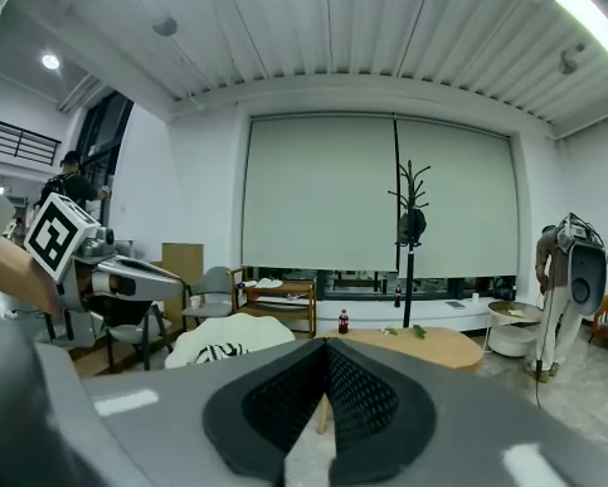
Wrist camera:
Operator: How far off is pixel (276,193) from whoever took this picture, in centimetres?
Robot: About 208 centimetres.
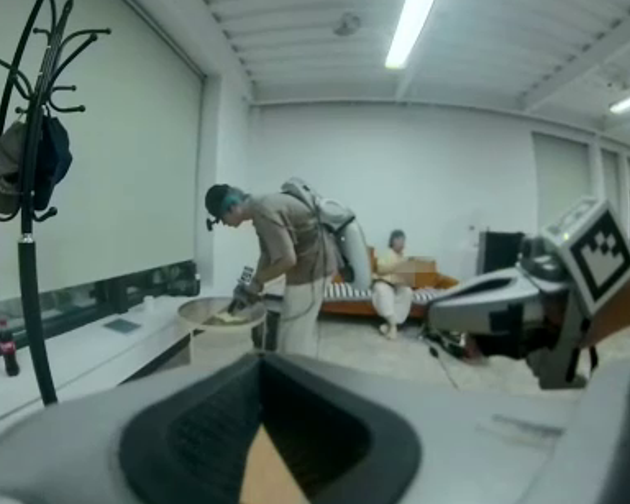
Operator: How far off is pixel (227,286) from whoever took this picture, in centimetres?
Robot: About 249 centimetres.
